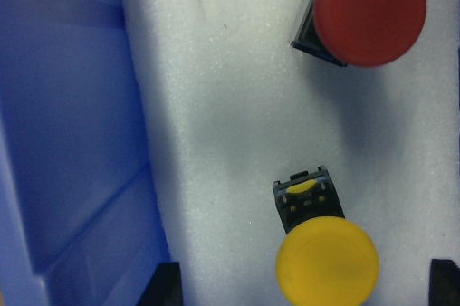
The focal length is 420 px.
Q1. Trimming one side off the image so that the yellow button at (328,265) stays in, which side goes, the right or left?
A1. Left

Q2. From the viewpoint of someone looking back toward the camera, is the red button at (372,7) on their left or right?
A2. Left

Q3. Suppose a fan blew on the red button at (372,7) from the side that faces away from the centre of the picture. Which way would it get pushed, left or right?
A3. Left

